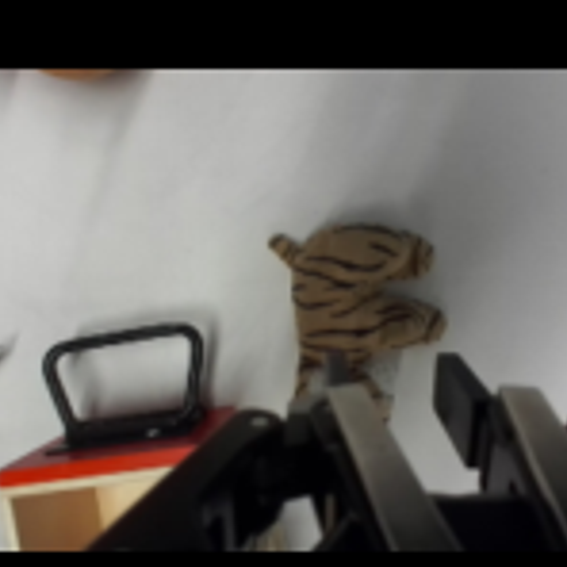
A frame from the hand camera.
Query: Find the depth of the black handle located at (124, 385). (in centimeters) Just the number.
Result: 32.7
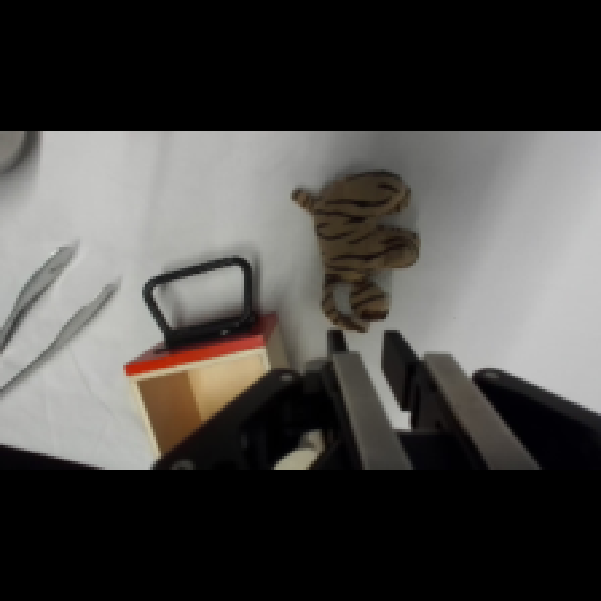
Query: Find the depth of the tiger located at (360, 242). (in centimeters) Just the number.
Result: 25.1
